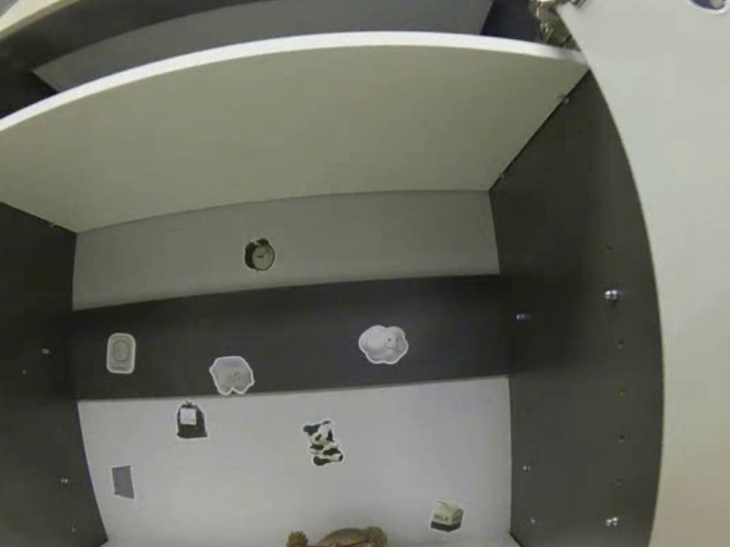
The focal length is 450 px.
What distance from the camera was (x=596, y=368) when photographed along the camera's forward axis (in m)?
0.25

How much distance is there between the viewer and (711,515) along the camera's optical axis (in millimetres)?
104

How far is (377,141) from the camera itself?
365 millimetres

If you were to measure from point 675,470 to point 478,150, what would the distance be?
1.114ft

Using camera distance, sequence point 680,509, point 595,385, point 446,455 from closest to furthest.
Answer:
point 680,509
point 595,385
point 446,455

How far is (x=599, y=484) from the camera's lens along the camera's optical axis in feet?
0.75

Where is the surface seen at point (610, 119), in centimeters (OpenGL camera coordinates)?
(14.5, 11.6, -21.9)

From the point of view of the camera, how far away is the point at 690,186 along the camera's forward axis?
13.9cm

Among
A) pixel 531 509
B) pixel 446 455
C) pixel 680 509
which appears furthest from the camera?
pixel 446 455

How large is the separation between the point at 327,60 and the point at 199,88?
0.09 m

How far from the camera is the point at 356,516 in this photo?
402 mm

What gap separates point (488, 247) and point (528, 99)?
222 mm

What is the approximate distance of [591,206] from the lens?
26.0 centimetres

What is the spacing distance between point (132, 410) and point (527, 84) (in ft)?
1.73

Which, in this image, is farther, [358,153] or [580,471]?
[358,153]

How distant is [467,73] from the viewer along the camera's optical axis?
0.863ft

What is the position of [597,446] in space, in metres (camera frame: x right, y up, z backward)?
(0.161, -0.126, -0.240)

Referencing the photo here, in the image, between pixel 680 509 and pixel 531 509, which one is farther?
pixel 531 509

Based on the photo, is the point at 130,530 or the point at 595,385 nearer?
the point at 595,385

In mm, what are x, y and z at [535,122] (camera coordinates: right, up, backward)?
(138, 150, -323)

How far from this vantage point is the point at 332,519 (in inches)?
15.75

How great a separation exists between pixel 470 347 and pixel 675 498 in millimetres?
319

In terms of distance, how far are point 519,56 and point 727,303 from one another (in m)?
0.21
